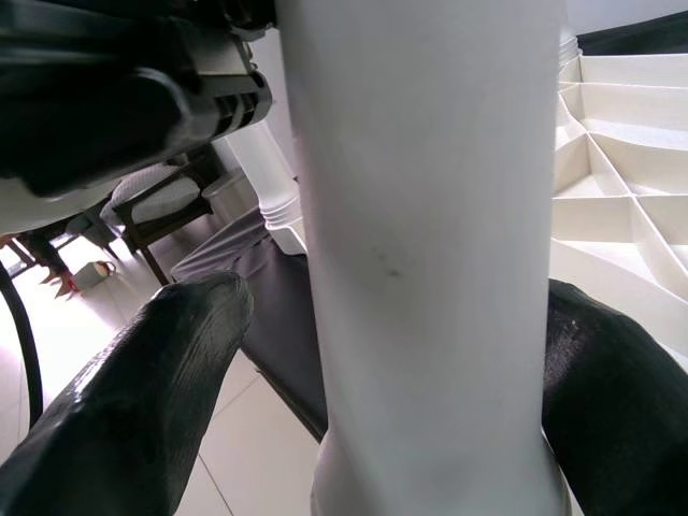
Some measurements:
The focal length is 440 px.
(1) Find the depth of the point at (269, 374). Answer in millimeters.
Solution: I'd say 419 mm.
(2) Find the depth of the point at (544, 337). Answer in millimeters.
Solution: I'd say 67 mm.
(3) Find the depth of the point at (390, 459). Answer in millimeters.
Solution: I'd say 69 mm.
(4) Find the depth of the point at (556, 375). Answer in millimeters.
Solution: I'd say 73 mm.
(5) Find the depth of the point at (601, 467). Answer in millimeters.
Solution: I'd say 66 mm.
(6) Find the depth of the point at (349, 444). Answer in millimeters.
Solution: I'd say 72 mm.
